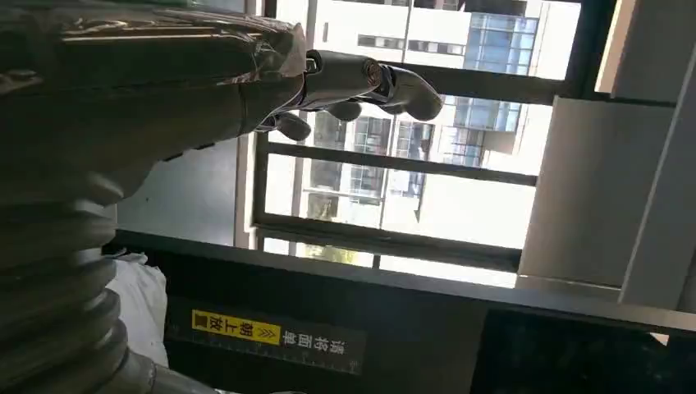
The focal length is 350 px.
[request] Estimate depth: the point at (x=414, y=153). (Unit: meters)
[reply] 1.987 m
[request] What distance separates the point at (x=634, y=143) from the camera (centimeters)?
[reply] 161.5 cm
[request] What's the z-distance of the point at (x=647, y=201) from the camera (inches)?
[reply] 61.4 in
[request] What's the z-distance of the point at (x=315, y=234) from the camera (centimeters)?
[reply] 216.1 cm
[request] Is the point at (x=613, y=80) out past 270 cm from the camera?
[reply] No
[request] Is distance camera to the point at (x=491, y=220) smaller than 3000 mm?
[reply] Yes
